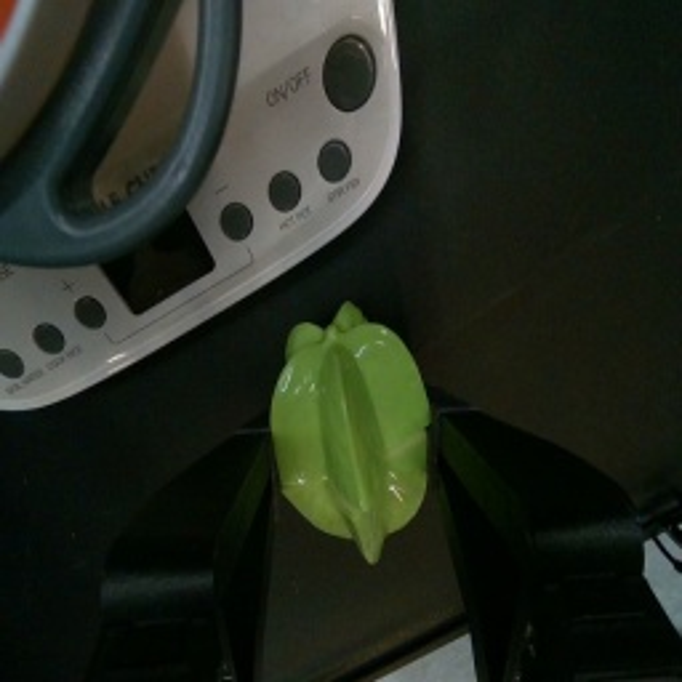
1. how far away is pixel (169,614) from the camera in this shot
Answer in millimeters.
69 mm from the camera.
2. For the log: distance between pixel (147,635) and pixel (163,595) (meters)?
~0.006 m
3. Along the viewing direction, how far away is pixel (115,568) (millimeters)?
I'd say 69 mm.
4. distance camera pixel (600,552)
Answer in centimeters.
Its depth is about 7.3 cm.
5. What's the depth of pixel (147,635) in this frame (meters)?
I'd say 0.068 m.
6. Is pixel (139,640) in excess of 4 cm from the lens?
Yep
